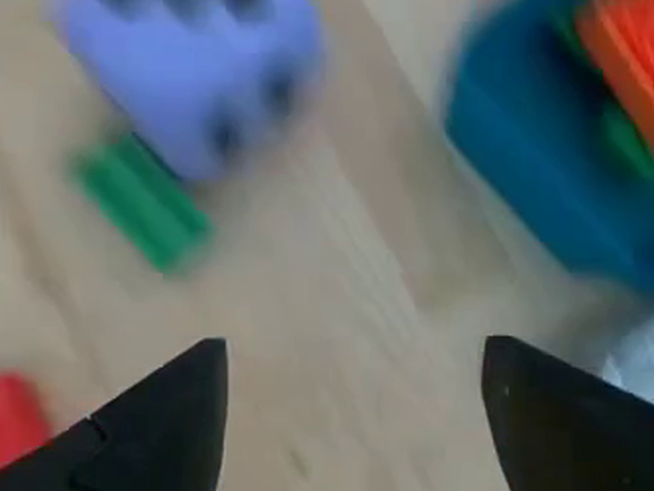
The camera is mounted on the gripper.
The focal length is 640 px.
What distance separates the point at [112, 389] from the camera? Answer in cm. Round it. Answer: Around 27 centimetres.
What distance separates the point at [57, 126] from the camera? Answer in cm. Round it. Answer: Around 29 centimetres.
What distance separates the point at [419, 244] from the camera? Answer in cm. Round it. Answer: Around 29 centimetres.
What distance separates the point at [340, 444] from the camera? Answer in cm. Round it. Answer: Around 28 centimetres.
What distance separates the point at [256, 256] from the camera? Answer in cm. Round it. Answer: Around 29 centimetres.
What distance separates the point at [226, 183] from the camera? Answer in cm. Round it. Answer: Around 29 centimetres.
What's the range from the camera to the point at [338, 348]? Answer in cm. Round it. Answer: Somewhere near 28 centimetres.
